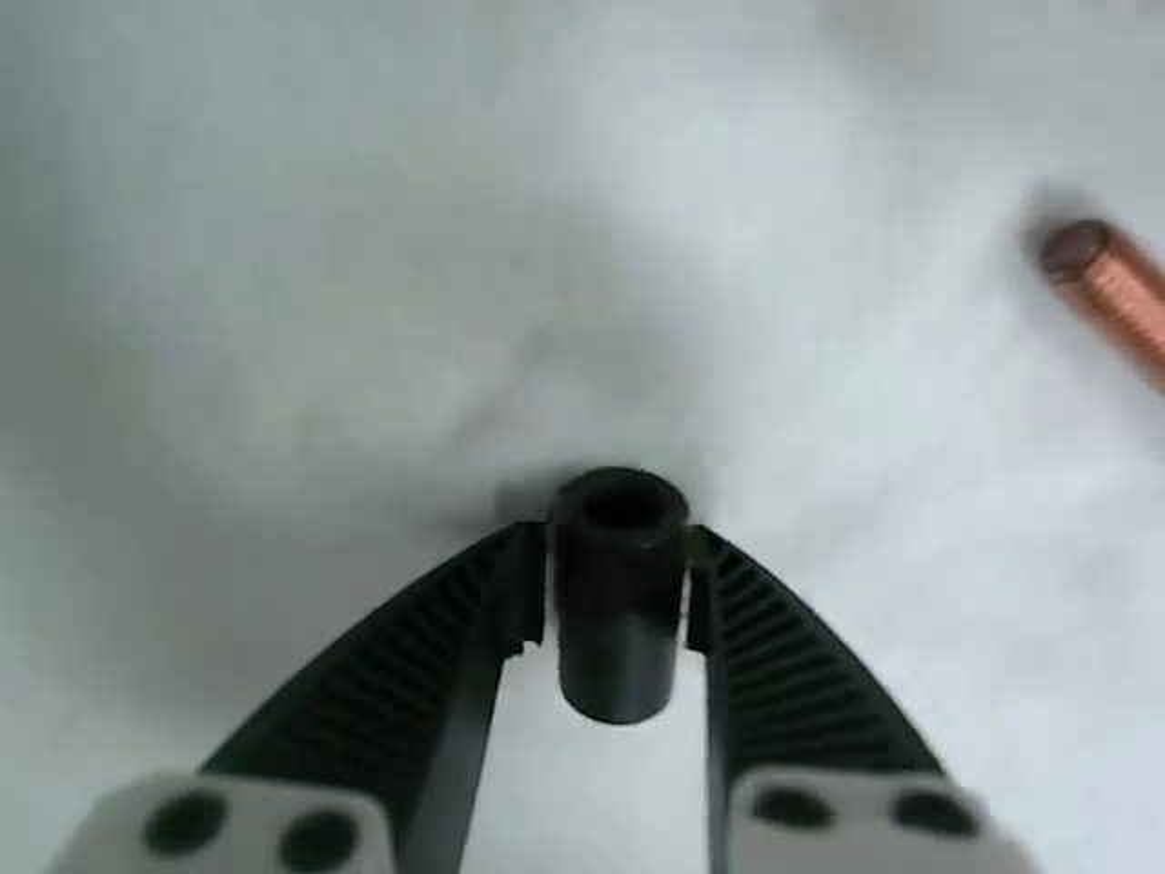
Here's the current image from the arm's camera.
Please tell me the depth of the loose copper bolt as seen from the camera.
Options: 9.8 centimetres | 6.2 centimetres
9.8 centimetres

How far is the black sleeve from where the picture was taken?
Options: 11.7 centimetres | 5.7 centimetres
11.7 centimetres

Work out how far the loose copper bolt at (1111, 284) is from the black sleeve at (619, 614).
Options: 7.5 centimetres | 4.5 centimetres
7.5 centimetres

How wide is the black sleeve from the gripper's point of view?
1.9 centimetres.

